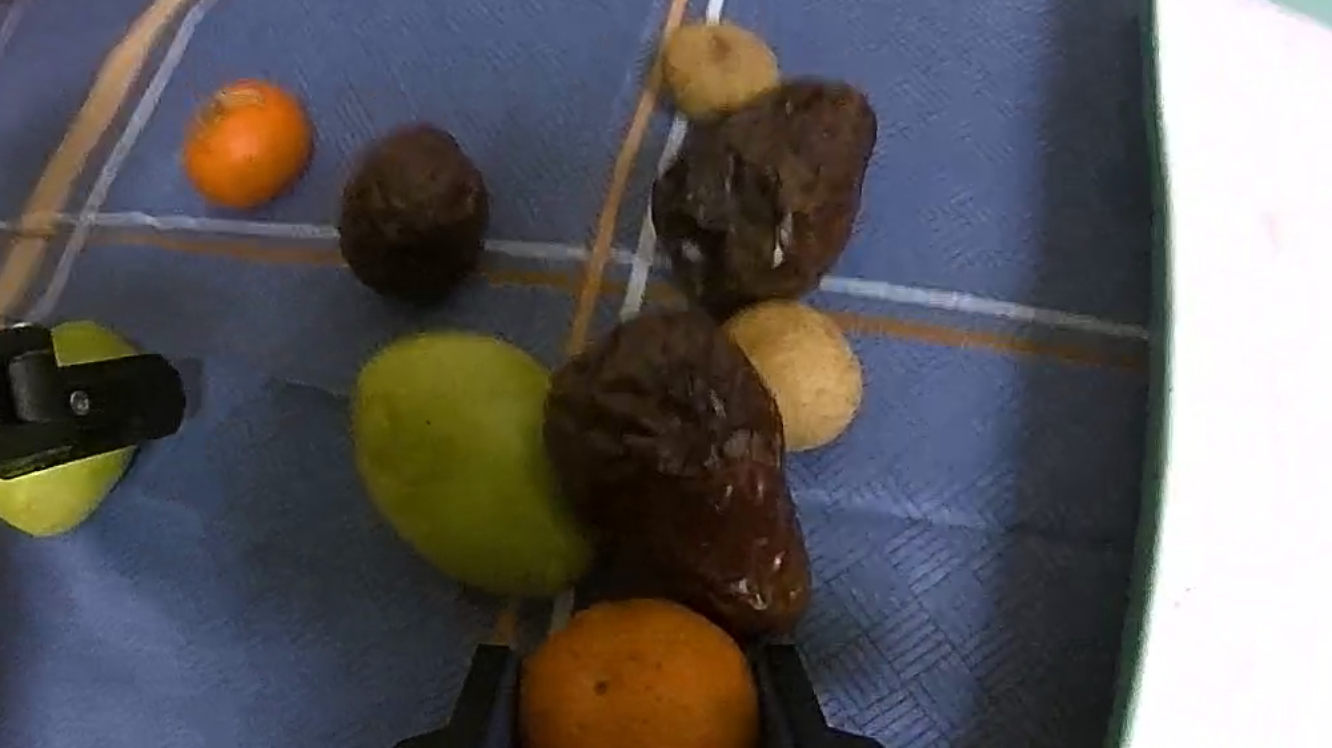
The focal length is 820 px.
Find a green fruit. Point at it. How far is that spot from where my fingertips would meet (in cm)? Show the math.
Where the fingertips would meet: at (634, 684), depth: about 12.9 cm
Green fruit: at (449, 406), depth: about 12.7 cm
Forward = object depth - fingertip depth = 12.7 - 12.9 = -0.2 cm
Right of the fingertips: about -2.9 cm
Down from the fingertips: about -4.5 cm
Distance = sqrt(forward^2 + right^2 + down^2) = sqrt((-0.2)^2 + (-2.9)^2 + (-4.5)^2) = 5.4 cm
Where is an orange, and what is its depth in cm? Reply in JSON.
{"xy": [634, 700], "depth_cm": 10.4}
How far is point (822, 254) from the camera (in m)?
0.137
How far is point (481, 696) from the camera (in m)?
0.102
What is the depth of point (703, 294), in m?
0.145
